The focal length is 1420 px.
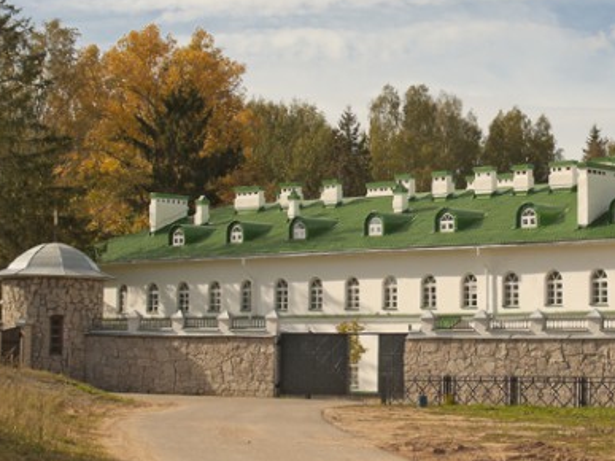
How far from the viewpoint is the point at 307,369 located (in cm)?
4461

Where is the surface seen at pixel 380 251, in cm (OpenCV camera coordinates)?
(257, 76, 5011)

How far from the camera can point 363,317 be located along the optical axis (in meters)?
50.8

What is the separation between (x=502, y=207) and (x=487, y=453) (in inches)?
1019

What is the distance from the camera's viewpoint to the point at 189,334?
156 ft

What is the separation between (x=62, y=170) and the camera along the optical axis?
6328cm

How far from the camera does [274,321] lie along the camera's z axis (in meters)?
46.2

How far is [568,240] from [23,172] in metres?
22.9

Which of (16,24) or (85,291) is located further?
(16,24)

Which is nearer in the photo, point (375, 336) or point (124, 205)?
point (375, 336)

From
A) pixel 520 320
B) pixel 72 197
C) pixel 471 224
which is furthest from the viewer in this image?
pixel 72 197

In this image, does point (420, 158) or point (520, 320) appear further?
point (420, 158)

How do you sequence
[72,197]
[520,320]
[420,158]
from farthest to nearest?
[420,158] → [72,197] → [520,320]

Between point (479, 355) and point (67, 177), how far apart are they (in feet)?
98.6

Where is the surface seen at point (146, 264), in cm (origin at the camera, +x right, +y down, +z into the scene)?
(-634, 135, 5754)

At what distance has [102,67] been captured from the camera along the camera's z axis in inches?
2763

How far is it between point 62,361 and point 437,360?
47.6 ft

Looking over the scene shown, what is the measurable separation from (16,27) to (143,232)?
9998mm

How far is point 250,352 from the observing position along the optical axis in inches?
1797

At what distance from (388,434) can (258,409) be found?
9.21 m

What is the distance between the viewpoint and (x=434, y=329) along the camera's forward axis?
41183 mm

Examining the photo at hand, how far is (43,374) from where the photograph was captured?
41.7 m

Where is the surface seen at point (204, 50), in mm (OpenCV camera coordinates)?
(-4989, -8754, 69491)
